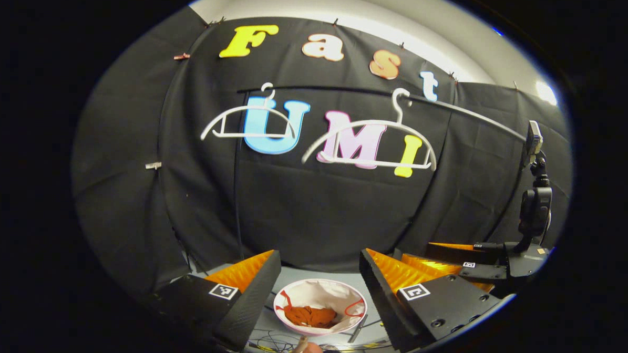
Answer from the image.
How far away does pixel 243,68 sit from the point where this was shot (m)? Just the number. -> 0.634
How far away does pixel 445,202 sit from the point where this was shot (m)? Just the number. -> 0.840
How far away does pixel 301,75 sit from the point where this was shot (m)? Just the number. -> 0.699
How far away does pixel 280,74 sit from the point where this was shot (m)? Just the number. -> 0.681
